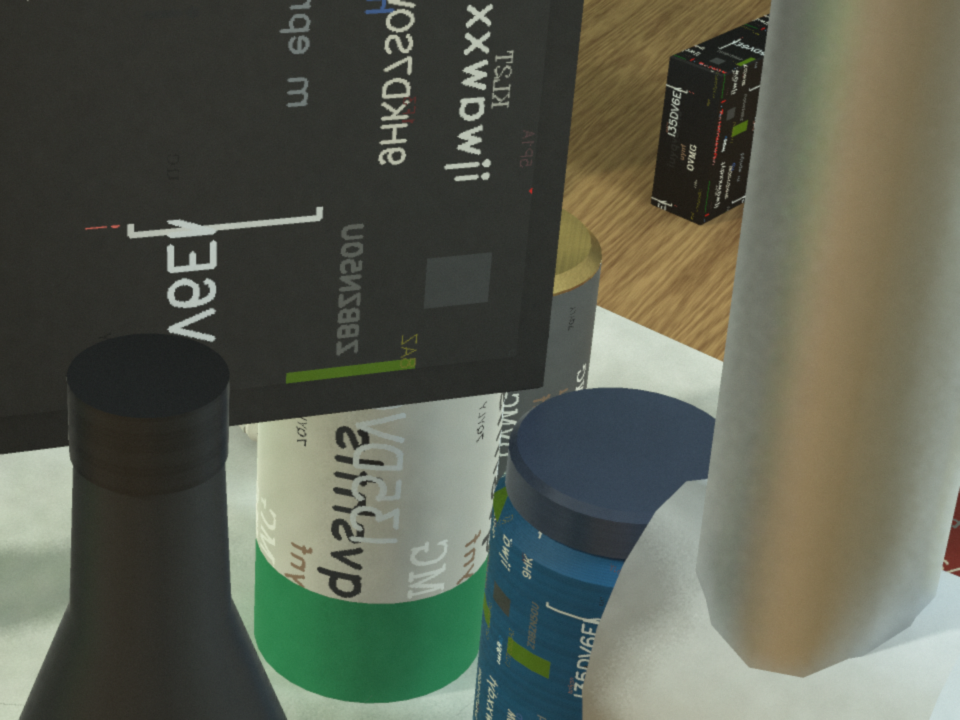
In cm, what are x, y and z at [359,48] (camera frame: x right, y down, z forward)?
(-2.8, -7.3, 48.8)

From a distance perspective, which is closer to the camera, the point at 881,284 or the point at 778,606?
the point at 881,284

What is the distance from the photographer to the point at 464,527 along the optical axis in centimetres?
63.7

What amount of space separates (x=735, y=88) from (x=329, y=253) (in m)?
0.462

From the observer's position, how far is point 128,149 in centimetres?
48.1

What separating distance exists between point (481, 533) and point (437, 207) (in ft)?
0.526

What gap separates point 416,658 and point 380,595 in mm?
30

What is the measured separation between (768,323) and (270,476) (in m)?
0.282

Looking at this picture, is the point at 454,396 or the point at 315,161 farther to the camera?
the point at 454,396

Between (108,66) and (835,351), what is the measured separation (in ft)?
0.616

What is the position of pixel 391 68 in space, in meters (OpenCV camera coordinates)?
(-0.021, -0.069, 0.493)

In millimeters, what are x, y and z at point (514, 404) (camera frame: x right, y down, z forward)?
(12, 15, 694)

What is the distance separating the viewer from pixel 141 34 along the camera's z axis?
0.468 metres

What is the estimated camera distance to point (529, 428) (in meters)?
0.538

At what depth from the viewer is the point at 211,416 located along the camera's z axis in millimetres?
381

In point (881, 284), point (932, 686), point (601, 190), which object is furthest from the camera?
point (601, 190)

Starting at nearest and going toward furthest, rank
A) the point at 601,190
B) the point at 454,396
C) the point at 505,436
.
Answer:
the point at 454,396 → the point at 505,436 → the point at 601,190

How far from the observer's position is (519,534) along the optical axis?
528mm

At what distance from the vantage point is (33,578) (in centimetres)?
69.9

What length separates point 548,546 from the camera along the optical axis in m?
0.522

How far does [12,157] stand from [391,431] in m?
0.168

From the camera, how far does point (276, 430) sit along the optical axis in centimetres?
62.3

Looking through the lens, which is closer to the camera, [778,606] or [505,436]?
[778,606]
